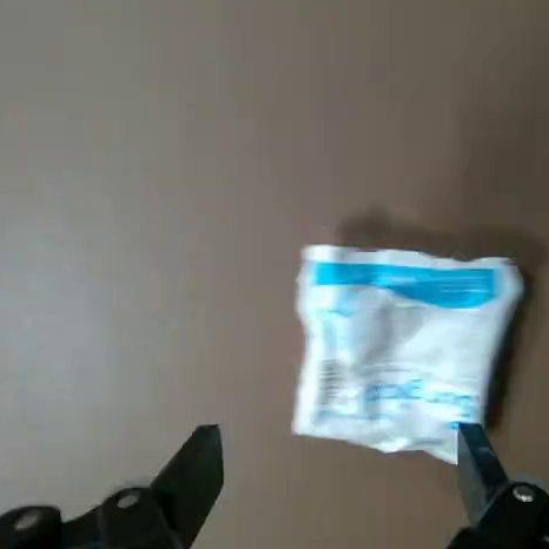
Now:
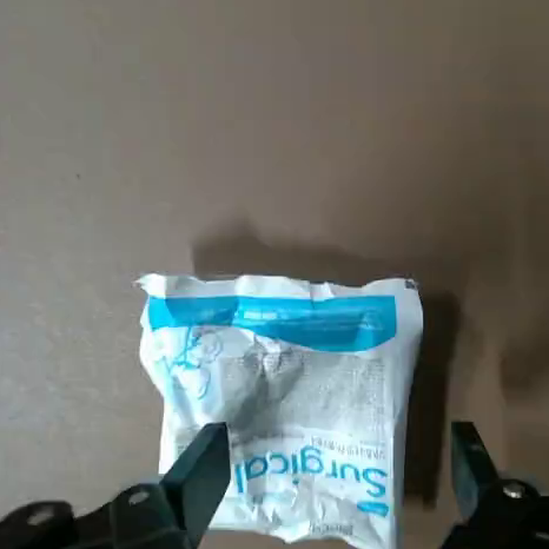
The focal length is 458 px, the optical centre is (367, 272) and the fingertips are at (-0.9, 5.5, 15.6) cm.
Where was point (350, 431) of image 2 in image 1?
[452, 368]
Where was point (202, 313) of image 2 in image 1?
[353, 276]
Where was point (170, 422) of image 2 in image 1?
[318, 355]
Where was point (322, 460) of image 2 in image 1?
[425, 389]
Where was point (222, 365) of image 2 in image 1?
[361, 315]
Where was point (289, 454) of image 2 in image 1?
[401, 384]
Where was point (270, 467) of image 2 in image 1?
[384, 393]
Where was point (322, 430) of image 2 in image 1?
[429, 366]
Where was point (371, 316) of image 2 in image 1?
[478, 283]
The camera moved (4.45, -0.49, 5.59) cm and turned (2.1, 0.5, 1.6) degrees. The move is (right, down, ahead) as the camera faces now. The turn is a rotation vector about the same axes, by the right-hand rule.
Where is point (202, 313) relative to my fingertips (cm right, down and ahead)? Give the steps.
In image 1: (353, 276)
Lens distortion: small
With the camera's turn undone = (353, 276) rotated by (-2.1, -0.5, -1.6) degrees = (349, 293)
Parallax in x = 349 - 202 = 147 px
Pixels from centre = 349 - 367 = -18 px
Depth = (focal length * move right - pixels from centre * move ahead) / parallax = (458 * 4.45 - (-18) * 5.59) / 147 = (2038.1 - (-100.62)) / 147 = 2138.72 / 147 = 14.5 cm
Right of the camera = (x - centre x) * depth / focal length = (202 - 367) * 14.5 / 458 = -5.2 cm
Down from the camera = (y - centre y) * depth / focal length = (313 - 272) * 14.5 / 458 = 1.3 cm
Offset = (right, down, depth) - fingertips = (-5.2, 1.3, 14.5) - (-0.9, 5.5, 15.6) = (-4.3, -4.2, -1.1) cm
Is that point where the fingertips would close? no
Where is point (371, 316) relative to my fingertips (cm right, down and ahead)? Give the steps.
In image 1: (478, 283)
Lens distortion: small
With the camera's turn undone = (478, 283) rotated by (-2.1, -0.5, -1.6) degrees = (474, 297)
Parallax in x = 474 - 371 = 103 px
Pixels from centre = 474 - 367 = 107 px
Depth = (focal length * move right - pixels from centre * move ahead) / parallax = (458 * 4.45 - 107 * 5.59) / 103 = (2038.1 - 598.13) / 103 = 1439.97 / 103 = 14.0 cm
Right of the camera = (x - centre x) * depth / focal length = (371 - 367) * 14.0 / 458 = 0.1 cm
Down from the camera = (y - centre y) * depth / focal length = (316 - 272) * 14.0 / 458 = 1.3 cm
Offset = (right, down, depth) - fingertips = (0.1, 1.3, 14.0) - (-0.9, 5.5, 15.6) = (1.0, -4.2, -1.6) cm
Is that point where the fingertips would close? no
